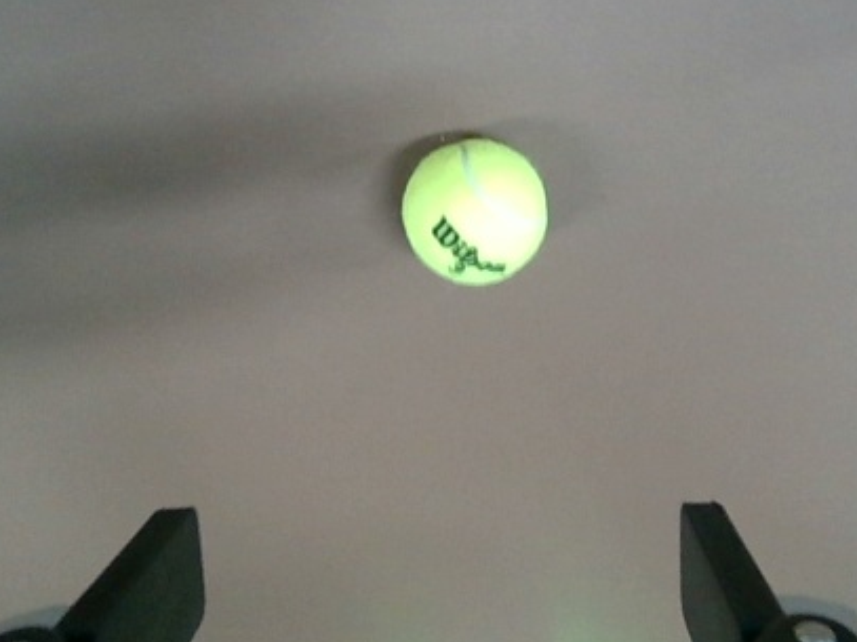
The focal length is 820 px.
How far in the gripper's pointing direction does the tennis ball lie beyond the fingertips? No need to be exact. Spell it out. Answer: Two hundred millimetres
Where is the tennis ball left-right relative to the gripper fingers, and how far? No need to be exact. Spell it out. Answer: Right by four millimetres
